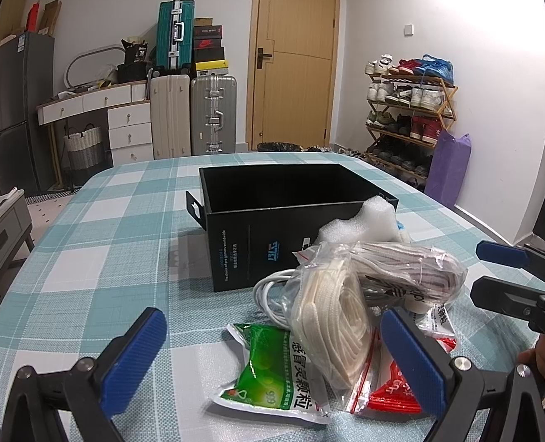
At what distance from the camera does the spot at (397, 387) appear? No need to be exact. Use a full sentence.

The distance between the lens and the spot at (397, 387) is 11 cm.

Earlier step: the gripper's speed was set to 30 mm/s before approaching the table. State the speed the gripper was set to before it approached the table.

The gripper's speed was set to 30 mm/s.

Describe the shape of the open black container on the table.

It is a rectangular box with an open top.

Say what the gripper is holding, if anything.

The gripper doesn't appear to be holding anything, as its jaws are open.

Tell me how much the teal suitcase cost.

I can't tell the suitcase's price from a photo.

